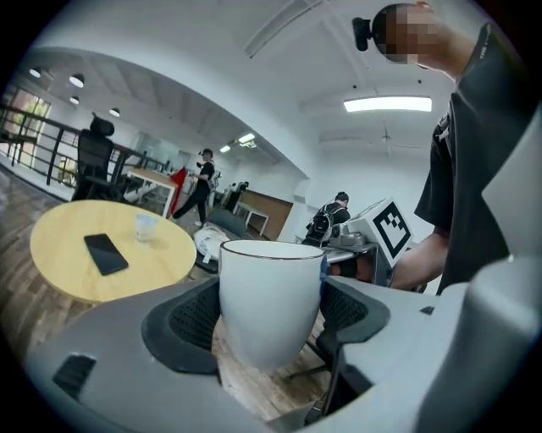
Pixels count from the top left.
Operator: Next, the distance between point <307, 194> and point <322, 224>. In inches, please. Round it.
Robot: About 75in apart.
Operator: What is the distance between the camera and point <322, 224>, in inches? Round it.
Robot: It's about 66in away.
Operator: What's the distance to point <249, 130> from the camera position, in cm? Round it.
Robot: Depth: 215cm.
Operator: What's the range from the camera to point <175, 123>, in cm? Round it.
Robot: Looks like 348cm.
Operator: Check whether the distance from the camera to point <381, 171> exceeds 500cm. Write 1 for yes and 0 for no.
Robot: 0
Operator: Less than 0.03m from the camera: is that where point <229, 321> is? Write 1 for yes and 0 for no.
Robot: 0
